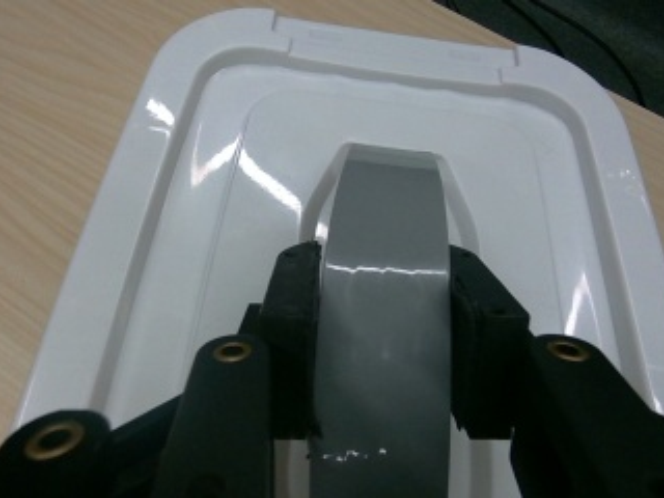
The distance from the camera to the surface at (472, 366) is 3 in.
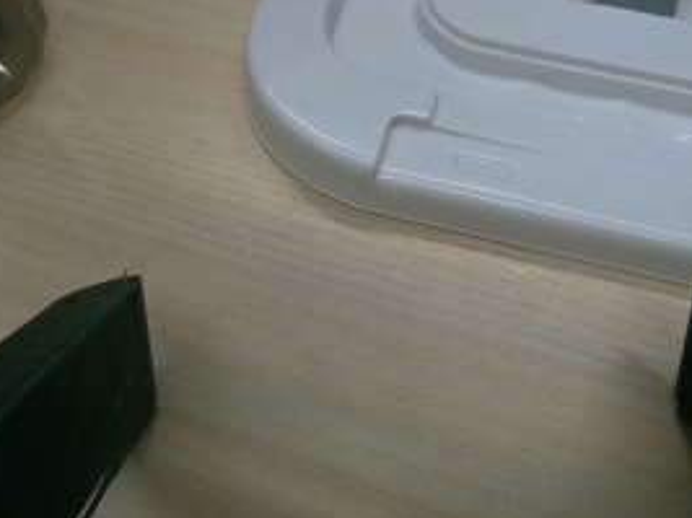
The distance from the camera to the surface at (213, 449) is 4 in.
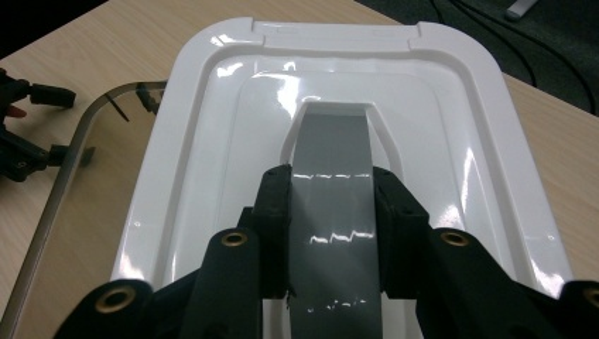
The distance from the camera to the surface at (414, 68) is 6 in.
